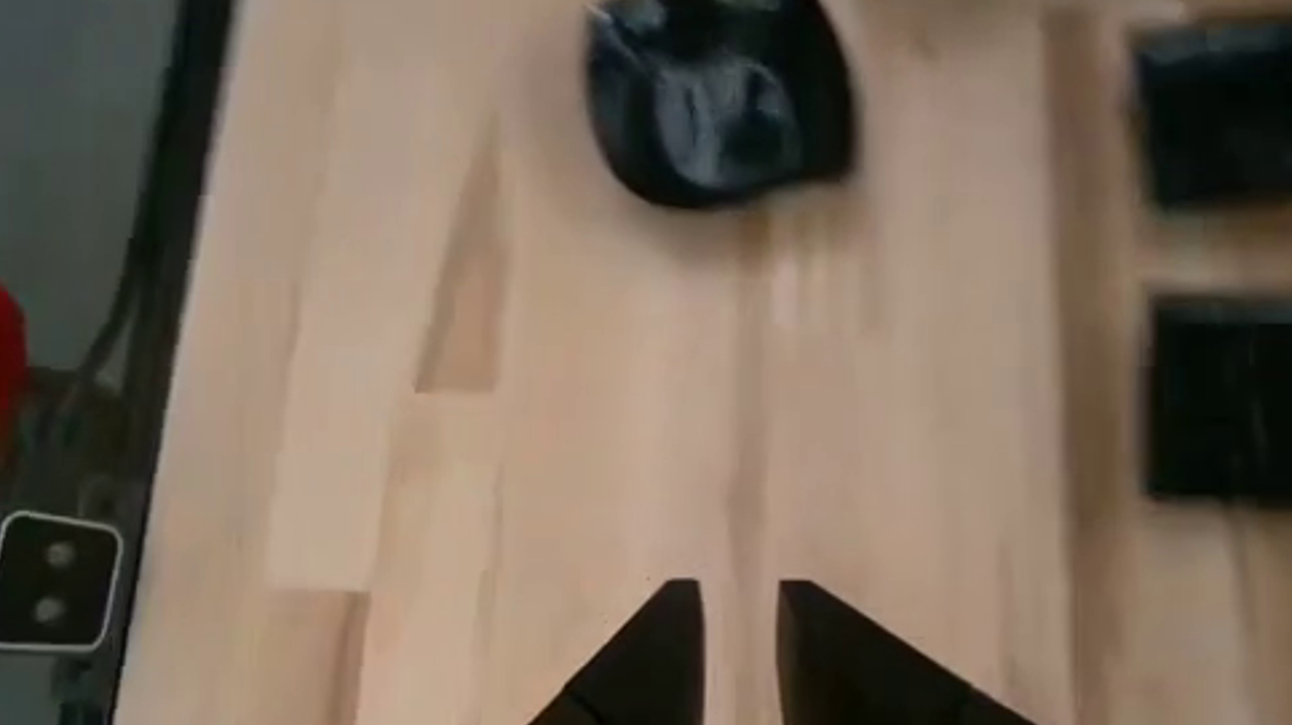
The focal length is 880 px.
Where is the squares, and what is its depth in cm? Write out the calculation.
Pixel: (1271, 394)
Opposite edges: (1270, 295), (1270, 504)
Apparent size = 504 - 295 = 209 px
Physical size ≈ 6.2 cm
Depth = focal length × physical size / apparent size = 880 × 6.2 / 209 = 26.1 cm
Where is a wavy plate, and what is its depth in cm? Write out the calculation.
Pixel: (718, 97)
Opposite edges: (590, 113), (846, 70)
Apparent size = √((846 - 590)² + (113 - 70)²) = 260 px
Physical size ≈ 8.5 cm
Depth = focal length × physical size / apparent size = 880 × 8.5 / 260 = 28.8 cm
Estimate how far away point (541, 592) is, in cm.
28.4
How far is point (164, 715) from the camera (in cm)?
30.3
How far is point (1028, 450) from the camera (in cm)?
26.2
